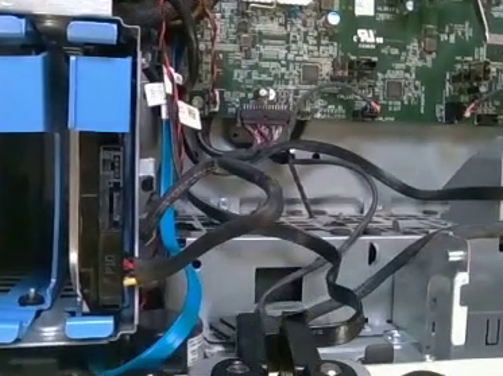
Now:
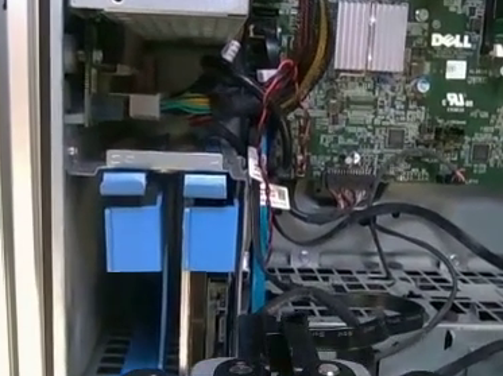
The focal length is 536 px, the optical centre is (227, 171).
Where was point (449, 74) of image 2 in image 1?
[358, 11]
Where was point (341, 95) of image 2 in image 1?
[253, 29]
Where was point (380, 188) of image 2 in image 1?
[298, 126]
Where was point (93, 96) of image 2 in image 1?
out of view
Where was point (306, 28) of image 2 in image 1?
out of view
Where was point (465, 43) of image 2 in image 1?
out of view
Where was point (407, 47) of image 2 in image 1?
out of view
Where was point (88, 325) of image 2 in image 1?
out of view
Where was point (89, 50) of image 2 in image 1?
out of view
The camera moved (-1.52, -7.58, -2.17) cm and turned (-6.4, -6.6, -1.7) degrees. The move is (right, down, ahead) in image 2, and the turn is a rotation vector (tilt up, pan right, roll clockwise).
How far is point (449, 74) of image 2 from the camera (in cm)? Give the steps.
In image 1: (358, 11)
Lens distortion: small
With the camera's turn undone = (358, 11) rotated by (6.4, 6.6, 1.7) degrees = (439, -59)
Shift in y = -59 - 74 = -133 px
Pixels from centre = -59 - 171 = -230 px
Depth = (focal length × move down - pixels from centre × move ahead) / shift = (536 × (-7.58) - (-230) × (-2.17)) / (-133) = (-4062.88 - 499.1) / (-133) = -4561.98 / (-133) = 34.3 cm
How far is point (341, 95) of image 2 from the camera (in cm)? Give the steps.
In image 1: (253, 29)
Lens distortion: small
With the camera's turn undone = (253, 29) rotated by (6.4, 6.6, 1.7) degrees = (323, -38)
Shift in y = -38 - 95 = -133 px
Pixels from centre = -38 - 171 = -209 px
Depth = (focal length × move down - pixels from centre × move ahead) / shift = (536 × (-7.58) - (-209) × (-2.17)) / (-133) = (-4062.88 - 453.53) / (-133) = -4516.41 / (-133) = 34.0 cm
